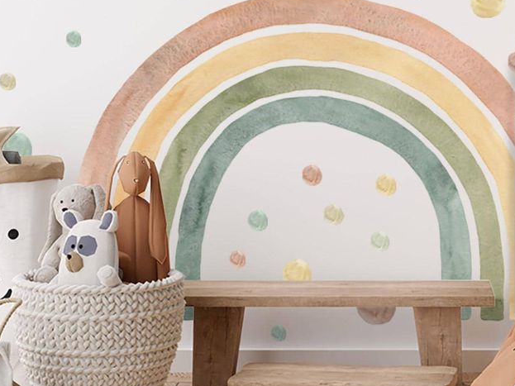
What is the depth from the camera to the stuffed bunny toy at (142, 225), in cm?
228.5
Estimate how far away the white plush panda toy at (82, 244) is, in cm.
217.8
